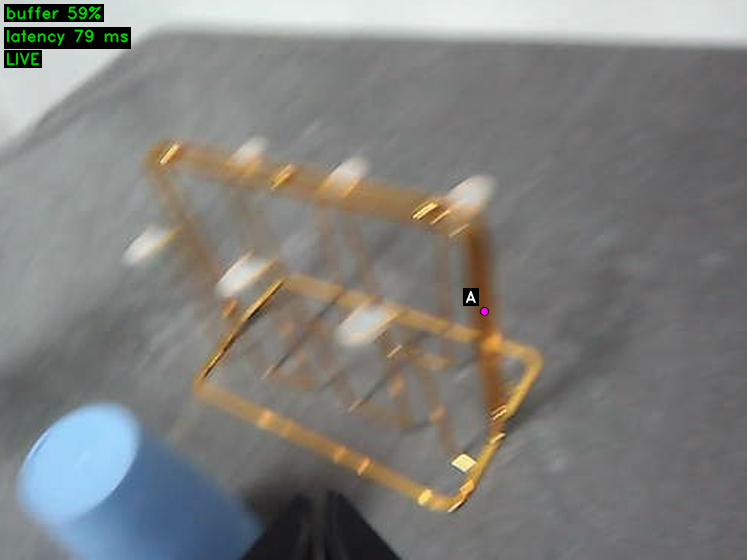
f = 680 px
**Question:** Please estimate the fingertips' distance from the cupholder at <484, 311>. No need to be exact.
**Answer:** around 24 centimetres

